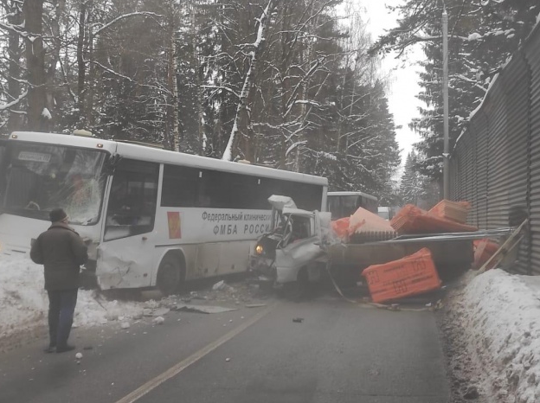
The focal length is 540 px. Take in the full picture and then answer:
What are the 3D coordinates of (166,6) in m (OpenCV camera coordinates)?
(-4.10, -7.73, 21.29)

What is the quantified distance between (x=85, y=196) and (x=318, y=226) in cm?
510

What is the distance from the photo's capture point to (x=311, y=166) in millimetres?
35917

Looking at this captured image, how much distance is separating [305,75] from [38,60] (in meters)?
12.5

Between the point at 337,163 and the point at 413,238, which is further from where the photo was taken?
the point at 337,163

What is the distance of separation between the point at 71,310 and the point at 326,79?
24632mm

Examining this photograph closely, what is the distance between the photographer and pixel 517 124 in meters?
10.6

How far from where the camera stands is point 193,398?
5065mm

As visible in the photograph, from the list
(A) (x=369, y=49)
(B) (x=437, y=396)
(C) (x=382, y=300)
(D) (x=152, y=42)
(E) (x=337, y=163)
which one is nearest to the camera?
(B) (x=437, y=396)

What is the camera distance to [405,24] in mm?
17602

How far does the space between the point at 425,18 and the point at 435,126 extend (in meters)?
14.2

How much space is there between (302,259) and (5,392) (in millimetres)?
6952

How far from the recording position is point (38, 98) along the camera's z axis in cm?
1467

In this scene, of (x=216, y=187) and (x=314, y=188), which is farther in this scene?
(x=314, y=188)

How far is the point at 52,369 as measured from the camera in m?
6.09

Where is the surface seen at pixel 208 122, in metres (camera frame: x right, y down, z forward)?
(-3.24, -4.20, 28.58)

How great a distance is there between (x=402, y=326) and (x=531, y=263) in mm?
2447

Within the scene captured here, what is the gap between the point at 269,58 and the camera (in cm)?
2448

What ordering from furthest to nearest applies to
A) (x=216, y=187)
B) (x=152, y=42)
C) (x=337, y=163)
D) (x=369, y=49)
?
(x=337, y=163)
(x=152, y=42)
(x=369, y=49)
(x=216, y=187)

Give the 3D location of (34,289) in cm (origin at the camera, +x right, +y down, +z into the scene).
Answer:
(-378, 141, 859)

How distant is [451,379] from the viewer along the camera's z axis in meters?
5.67

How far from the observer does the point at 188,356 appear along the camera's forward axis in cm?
665
